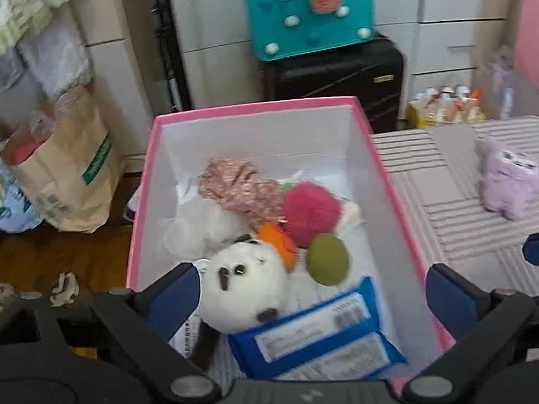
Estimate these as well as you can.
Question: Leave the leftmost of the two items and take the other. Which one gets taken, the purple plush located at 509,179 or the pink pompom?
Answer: the purple plush

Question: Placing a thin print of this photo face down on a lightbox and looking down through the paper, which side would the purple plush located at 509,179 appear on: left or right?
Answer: left

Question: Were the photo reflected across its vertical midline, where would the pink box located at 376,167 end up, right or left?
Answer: left

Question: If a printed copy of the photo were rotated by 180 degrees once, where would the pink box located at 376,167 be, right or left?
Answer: left

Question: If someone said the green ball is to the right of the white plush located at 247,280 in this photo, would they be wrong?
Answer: no

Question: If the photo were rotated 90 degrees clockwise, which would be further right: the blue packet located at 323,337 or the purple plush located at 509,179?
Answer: the purple plush

